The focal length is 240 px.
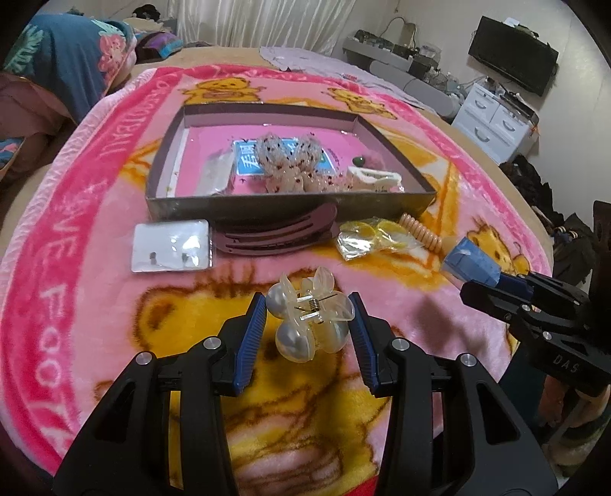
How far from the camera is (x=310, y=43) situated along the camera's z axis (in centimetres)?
202.2

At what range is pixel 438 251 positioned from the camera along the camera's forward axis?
23.2cm

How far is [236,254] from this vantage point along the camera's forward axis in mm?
180

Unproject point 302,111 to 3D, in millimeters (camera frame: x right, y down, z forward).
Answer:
(-4, -218, 346)

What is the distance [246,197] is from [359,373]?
0.149m

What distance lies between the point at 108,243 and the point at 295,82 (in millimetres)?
642

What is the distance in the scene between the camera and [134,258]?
0.145m

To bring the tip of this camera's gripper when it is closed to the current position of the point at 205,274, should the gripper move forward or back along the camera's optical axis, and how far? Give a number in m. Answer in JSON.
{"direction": "forward", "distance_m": 0.030}

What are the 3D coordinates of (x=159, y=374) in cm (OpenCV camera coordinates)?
(-5.1, 4.7, 6.2)

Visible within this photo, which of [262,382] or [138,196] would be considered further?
[138,196]

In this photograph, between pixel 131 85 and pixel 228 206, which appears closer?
pixel 228 206

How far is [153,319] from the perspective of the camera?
0.128 meters

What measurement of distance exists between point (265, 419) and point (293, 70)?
2.927ft

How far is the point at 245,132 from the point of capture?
0.311 metres

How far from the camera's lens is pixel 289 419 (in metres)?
0.112

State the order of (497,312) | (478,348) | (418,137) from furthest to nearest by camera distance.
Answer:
(418,137), (478,348), (497,312)

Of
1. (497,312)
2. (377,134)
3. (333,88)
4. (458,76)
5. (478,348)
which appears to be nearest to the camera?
(497,312)

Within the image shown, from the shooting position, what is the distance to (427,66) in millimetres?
1582

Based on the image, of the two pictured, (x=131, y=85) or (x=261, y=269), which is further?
(x=131, y=85)

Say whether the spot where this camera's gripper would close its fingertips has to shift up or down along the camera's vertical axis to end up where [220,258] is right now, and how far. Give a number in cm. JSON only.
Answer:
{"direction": "up", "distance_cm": 2.3}

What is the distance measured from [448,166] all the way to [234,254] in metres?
0.494

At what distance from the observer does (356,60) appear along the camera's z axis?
7.253 ft

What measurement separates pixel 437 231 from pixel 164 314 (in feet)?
0.983

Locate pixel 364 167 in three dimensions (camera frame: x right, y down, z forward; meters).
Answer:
(0.073, -0.094, 0.273)

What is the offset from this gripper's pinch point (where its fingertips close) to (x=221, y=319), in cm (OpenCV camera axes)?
(-5.4, 1.5, 1.1)

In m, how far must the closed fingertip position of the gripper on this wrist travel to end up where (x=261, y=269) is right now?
0.059

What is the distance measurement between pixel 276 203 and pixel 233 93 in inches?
15.94
